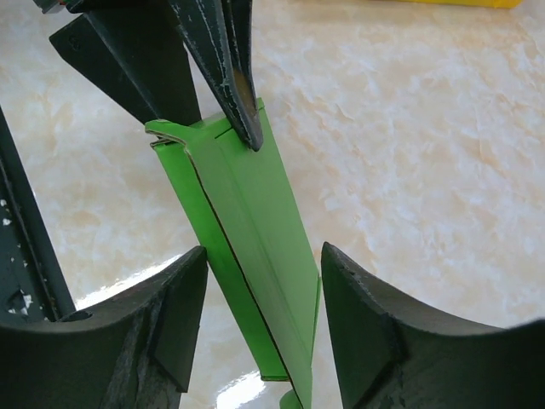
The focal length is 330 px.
> Is the distance from the camera to pixel (117, 141) smaller than the distance from the camera to pixel (276, 287)?
No
> Is the distance from the camera to pixel (232, 242) smaller than the distance from the camera to pixel (0, 110)?
Yes
> Is the distance from the camera to pixel (5, 308) smaller than the distance from the camera to pixel (276, 109)?
Yes
> What's the length of the vector from pixel (17, 158) to pixel (276, 109)?
0.242 m
> Give me the depth of pixel (17, 158).
0.286 m
> how far away is pixel (117, 141) from pixel (276, 287)
0.240 m
